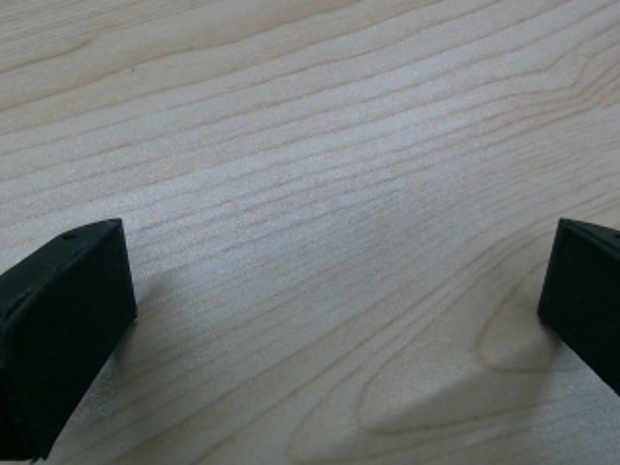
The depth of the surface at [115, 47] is 12.9 cm.
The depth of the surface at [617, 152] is 11.8 cm.
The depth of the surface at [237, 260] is 10.4 cm.
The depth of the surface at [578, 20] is 13.8 cm.
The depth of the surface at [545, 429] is 9.1 cm.
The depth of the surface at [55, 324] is 6.2 cm.
